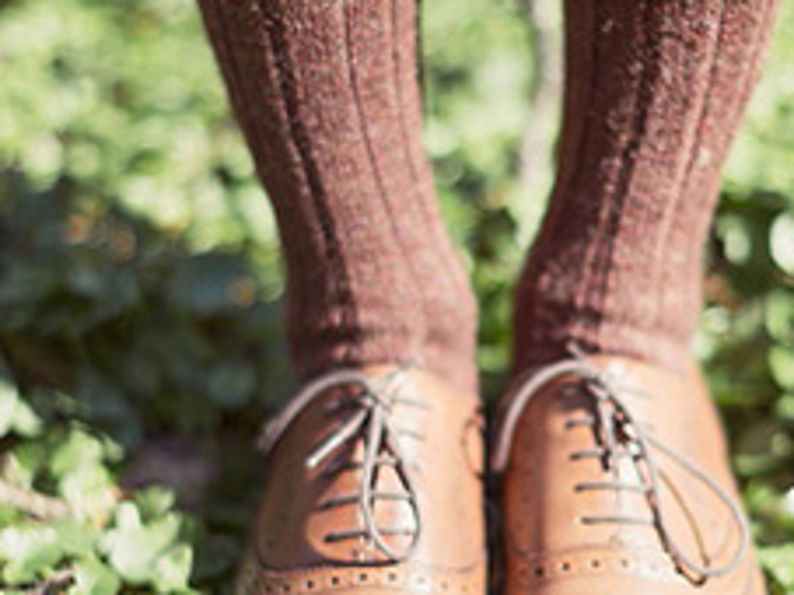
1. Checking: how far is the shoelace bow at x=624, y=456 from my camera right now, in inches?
39.9 in
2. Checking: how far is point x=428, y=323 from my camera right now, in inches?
41.9 in
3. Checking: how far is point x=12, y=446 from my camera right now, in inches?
46.2 in
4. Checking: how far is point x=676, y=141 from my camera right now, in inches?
39.6 in
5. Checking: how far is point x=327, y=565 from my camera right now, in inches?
39.0 in
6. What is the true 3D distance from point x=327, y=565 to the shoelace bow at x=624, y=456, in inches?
5.1 in
